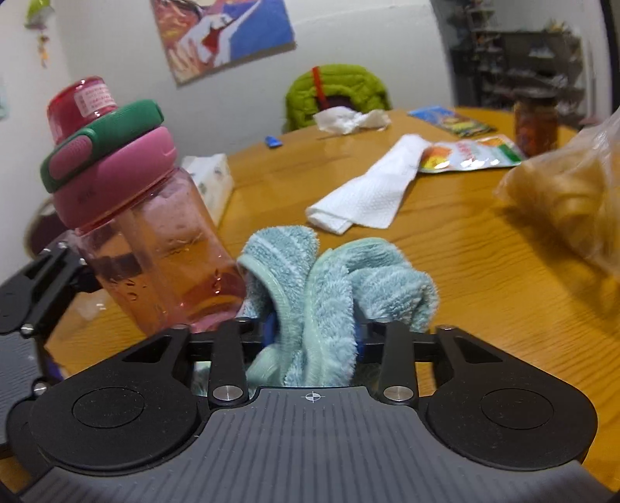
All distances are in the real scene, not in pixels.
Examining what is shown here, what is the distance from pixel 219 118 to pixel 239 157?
3.659ft

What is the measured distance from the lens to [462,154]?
1.095 feet

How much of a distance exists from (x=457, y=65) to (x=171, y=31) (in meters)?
3.44

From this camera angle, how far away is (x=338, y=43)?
1.33 m

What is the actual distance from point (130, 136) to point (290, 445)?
0.420 feet

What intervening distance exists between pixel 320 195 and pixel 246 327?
0.923 ft

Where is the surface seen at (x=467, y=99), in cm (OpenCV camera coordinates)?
(204.7, -204.5, 319.2)

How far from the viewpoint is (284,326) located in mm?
105

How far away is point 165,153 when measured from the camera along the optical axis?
11.7 centimetres

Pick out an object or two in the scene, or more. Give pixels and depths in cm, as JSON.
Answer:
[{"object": "green jacket", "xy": [337, 92], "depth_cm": 130.1}, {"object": "jar", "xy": [535, 123], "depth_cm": 25.8}, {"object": "tissue box", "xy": [209, 181], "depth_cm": 36.2}, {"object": "wooden table", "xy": [484, 270], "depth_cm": 18.7}, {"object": "white paper towel", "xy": [372, 197], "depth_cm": 28.7}, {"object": "bunched light blue cloth", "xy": [333, 282], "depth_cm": 11.5}]

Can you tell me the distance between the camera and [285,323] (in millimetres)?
106

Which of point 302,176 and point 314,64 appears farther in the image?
point 314,64

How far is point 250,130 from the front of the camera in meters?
1.61

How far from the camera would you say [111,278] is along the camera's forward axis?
120mm

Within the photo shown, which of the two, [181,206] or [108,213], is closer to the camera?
[108,213]

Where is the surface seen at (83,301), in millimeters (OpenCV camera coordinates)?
(-306, 69, 284)

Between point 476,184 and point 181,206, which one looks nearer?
point 181,206

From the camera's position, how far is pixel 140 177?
0.353 ft
